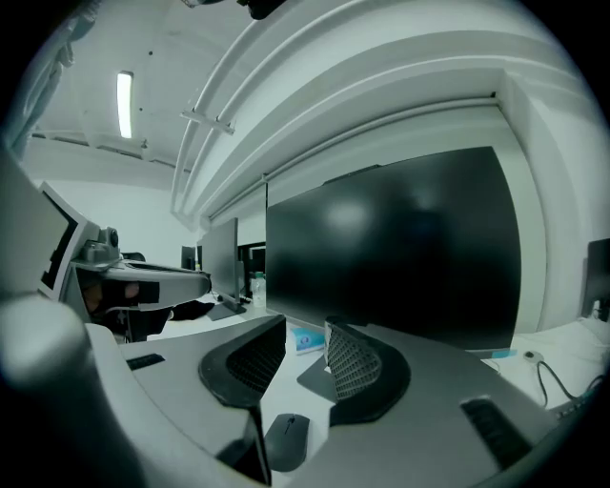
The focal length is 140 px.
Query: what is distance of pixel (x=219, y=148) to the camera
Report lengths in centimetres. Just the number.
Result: 127
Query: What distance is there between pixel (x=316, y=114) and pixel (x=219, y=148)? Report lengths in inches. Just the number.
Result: 49
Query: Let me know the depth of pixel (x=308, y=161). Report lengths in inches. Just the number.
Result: 37
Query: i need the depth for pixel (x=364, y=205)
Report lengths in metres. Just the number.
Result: 0.24
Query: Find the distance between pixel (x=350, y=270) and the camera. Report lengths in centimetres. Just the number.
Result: 25
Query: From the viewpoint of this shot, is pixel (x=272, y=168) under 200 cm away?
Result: Yes.
